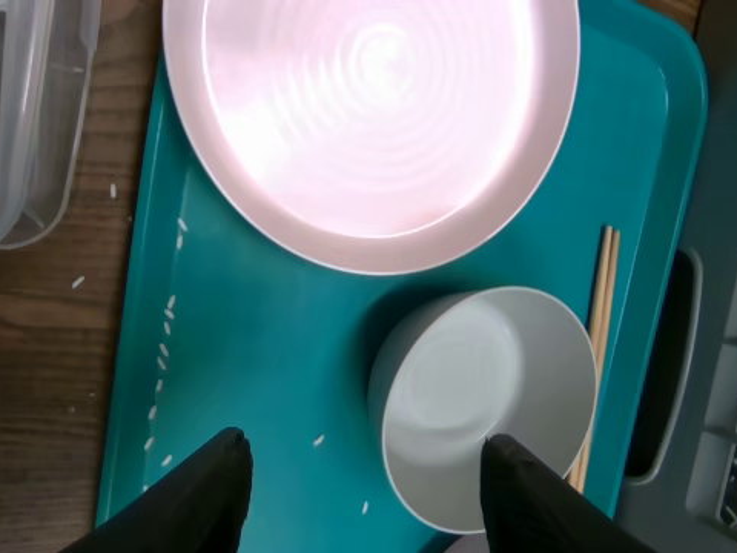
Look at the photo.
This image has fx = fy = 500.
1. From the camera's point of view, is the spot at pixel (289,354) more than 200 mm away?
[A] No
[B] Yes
B
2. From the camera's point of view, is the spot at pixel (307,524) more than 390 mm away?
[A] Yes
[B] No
B
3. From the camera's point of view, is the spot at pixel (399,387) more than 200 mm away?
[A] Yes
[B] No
A
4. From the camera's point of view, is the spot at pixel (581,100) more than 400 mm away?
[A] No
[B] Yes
A
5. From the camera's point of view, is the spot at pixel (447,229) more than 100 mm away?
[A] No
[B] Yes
B
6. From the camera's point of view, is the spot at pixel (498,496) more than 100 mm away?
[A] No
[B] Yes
A
